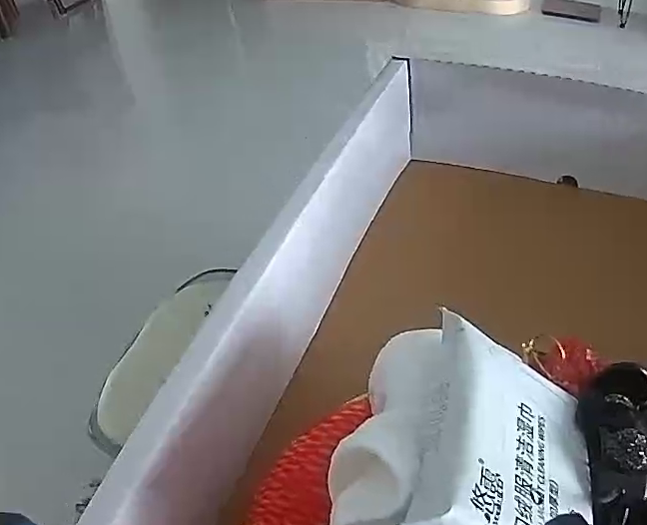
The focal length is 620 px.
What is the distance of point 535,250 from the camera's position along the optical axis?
45.6 centimetres

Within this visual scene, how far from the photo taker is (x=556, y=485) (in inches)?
7.80

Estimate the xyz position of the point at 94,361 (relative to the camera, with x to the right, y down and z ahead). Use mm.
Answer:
(-502, 210, 1268)

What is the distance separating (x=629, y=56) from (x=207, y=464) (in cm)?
237.8

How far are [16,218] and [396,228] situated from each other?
5.342 ft

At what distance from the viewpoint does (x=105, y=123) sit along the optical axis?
2.156 metres

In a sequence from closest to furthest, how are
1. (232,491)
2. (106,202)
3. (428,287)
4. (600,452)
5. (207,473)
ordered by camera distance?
1. (600,452)
2. (207,473)
3. (232,491)
4. (428,287)
5. (106,202)

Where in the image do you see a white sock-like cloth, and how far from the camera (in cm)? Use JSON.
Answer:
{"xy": [382, 450], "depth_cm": 20.1}

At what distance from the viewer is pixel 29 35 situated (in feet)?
11.047

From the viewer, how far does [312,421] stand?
0.356 m

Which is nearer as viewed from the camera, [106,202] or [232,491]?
[232,491]

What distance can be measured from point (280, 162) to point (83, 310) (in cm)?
71.0

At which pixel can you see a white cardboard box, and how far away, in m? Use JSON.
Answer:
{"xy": [238, 300], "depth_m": 0.295}

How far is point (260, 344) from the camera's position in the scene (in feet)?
1.044

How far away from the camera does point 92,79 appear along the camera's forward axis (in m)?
2.528

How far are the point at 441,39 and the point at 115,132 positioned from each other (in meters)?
1.290

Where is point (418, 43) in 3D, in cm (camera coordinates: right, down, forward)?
(37.7, -86.5, 229.0)

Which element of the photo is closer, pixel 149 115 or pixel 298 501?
pixel 298 501

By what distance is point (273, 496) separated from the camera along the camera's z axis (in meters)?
0.270
